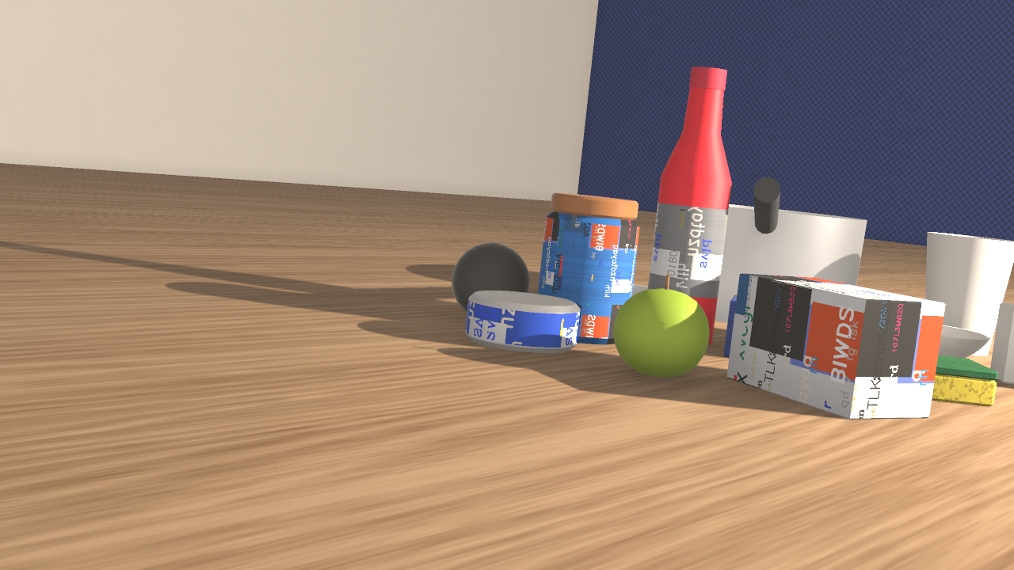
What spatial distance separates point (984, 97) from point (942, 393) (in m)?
3.468

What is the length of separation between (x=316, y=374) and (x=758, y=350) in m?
0.304

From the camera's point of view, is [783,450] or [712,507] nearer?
[712,507]

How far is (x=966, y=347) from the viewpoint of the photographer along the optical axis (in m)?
0.974

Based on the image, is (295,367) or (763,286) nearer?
(295,367)

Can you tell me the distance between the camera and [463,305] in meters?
0.955

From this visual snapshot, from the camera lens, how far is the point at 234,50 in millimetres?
3562

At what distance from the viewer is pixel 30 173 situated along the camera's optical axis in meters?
2.651

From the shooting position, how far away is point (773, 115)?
4423 millimetres

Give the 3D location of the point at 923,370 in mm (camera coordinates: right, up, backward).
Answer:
(264, -54, -722)

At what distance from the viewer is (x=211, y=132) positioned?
3542mm

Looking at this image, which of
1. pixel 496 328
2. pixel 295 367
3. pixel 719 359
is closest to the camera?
pixel 295 367

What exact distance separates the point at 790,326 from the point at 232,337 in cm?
37.1

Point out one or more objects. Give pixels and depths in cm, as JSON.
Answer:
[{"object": "jar", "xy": [590, 259], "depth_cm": 88.6}, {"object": "bottle", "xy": [695, 199], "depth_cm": 94.3}]

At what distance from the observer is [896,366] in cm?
71.1

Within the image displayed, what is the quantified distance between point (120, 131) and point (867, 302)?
2973 mm

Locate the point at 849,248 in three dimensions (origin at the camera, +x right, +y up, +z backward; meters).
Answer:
(0.343, 0.036, -1.141)

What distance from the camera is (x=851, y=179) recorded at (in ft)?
13.857
